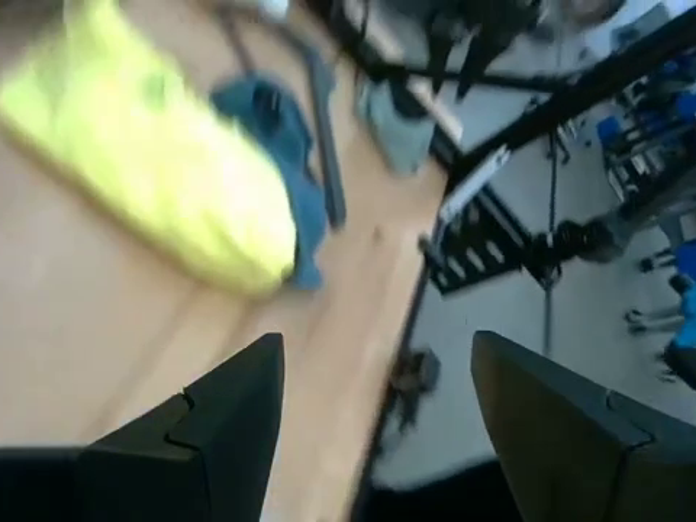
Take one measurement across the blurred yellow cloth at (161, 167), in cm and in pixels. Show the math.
Actual size: about 28.8 cm
Opposite edges: (38, 42), (277, 285)
Size in the image = sqrt((277 - 38)^2 + (285 - 42)^2) = 341 px
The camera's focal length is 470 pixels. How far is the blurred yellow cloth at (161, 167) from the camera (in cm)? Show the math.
Depth = focal length * actual size / size in the image = 470 * 28.8 / 341 = 39.7 cm
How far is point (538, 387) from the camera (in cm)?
7.7
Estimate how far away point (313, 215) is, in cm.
48.4
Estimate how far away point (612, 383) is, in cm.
341.4
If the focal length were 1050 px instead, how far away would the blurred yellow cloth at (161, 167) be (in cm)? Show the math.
Depth = focal length * actual size / size in the image = 1050 * 28.8 / 341 = 88.7 cm
